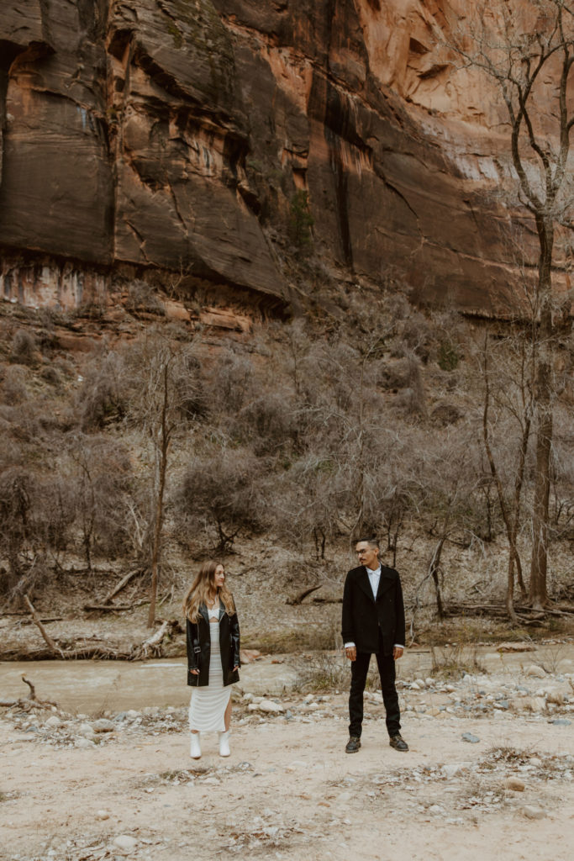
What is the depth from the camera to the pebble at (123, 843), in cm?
344.5
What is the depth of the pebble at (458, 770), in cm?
457.0
